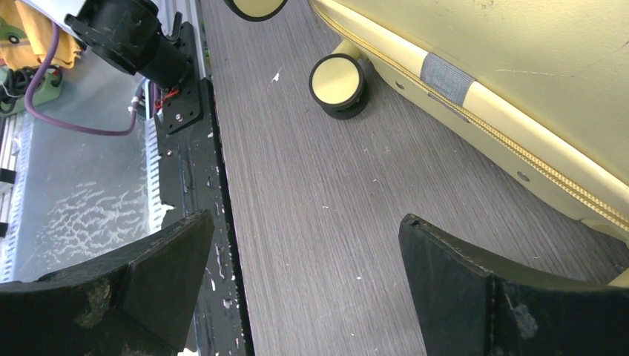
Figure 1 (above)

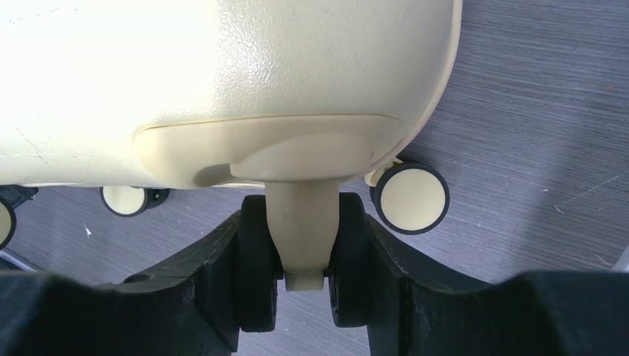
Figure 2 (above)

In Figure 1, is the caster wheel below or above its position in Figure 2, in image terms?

Above.

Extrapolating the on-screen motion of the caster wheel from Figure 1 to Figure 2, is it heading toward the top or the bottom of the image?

The bottom.

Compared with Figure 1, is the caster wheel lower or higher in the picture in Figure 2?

Lower.

